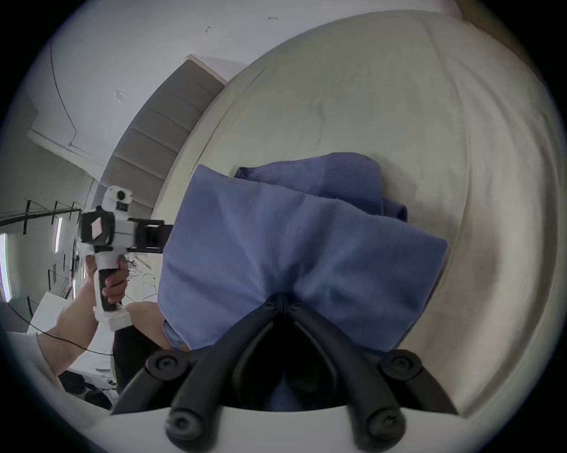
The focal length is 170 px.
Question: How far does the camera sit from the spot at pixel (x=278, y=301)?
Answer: about 9.6 cm

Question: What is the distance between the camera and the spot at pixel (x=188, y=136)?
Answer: about 75.1 cm

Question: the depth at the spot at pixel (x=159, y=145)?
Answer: about 65.5 cm

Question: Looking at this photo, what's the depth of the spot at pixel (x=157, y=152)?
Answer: about 65.8 cm

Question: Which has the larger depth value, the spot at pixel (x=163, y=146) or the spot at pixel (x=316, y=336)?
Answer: the spot at pixel (x=163, y=146)

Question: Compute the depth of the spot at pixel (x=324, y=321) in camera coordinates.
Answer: about 7.2 cm

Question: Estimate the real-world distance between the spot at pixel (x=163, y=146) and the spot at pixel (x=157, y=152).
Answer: about 4.5 cm

